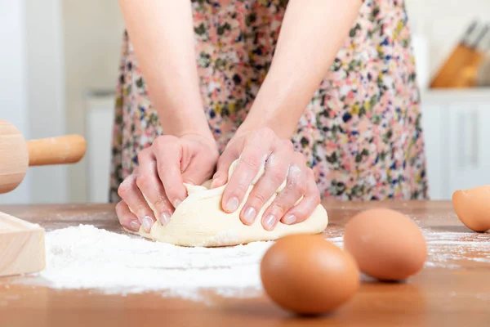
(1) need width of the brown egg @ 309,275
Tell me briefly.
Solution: Just about 49 millimetres.
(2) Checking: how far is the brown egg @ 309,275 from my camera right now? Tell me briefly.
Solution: Roughly 599 millimetres from the viewpoint.
